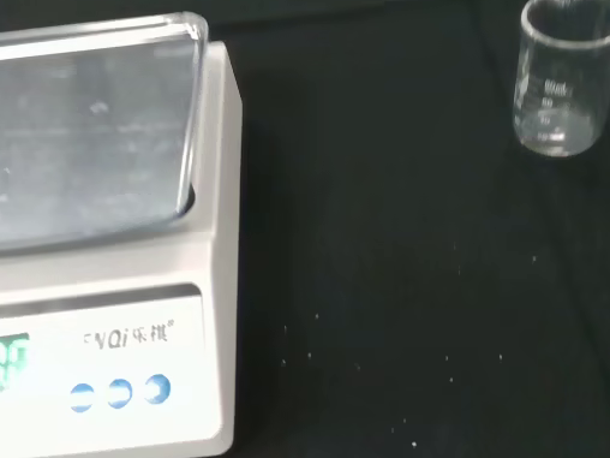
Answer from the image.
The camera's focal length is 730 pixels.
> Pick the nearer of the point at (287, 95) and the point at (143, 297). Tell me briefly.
The point at (143, 297) is closer.
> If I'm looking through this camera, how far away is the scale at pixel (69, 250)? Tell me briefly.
33.5 cm or so.
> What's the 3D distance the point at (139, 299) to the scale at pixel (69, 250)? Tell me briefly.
That's roughly 4.3 cm.
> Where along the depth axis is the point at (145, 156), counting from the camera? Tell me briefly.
The camera is 35.4 cm from the point at (145, 156).
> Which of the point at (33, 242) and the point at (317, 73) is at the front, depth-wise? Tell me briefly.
the point at (33, 242)
